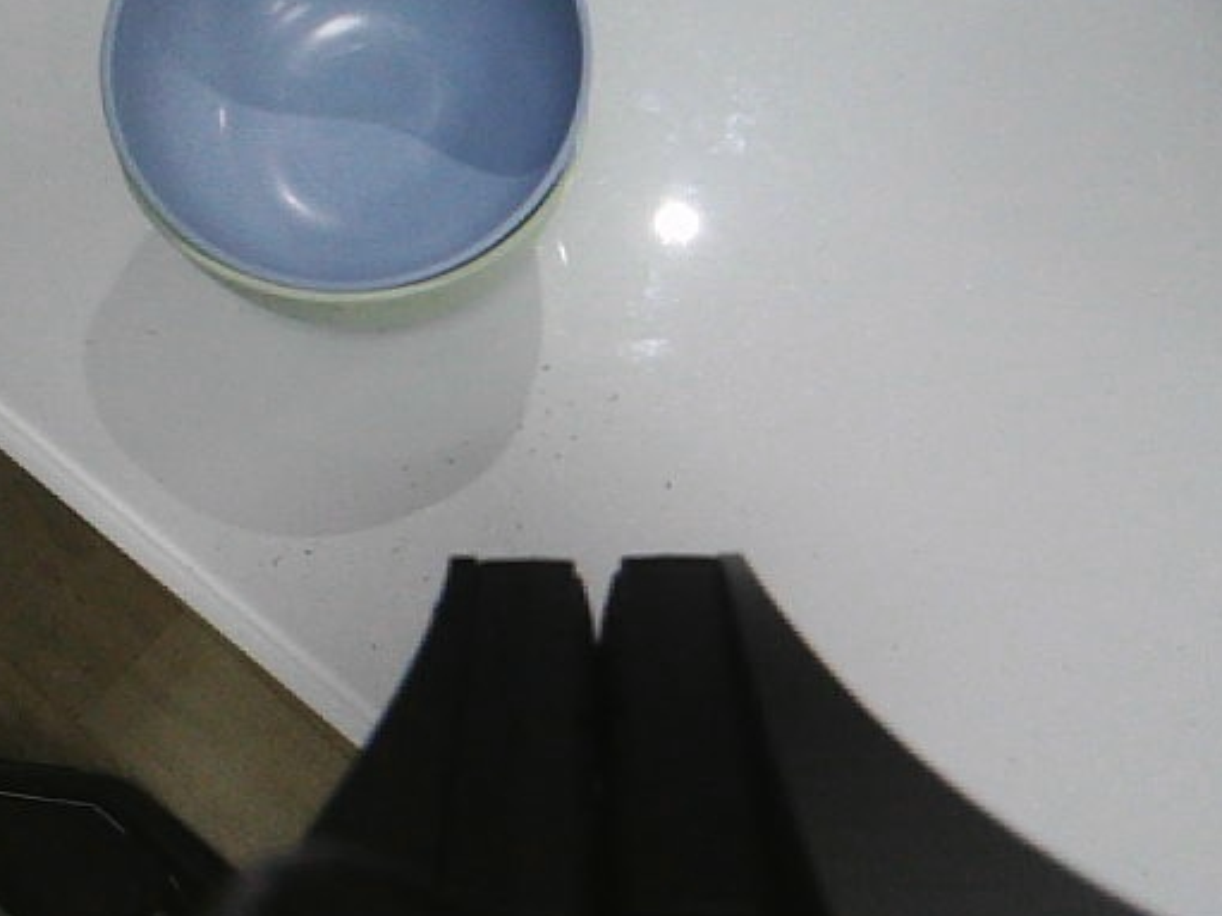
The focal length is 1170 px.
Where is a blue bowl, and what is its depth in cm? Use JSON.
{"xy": [347, 56], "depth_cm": 37.9}
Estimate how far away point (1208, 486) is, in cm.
36.7
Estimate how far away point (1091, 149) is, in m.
0.424
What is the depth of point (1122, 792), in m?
0.325
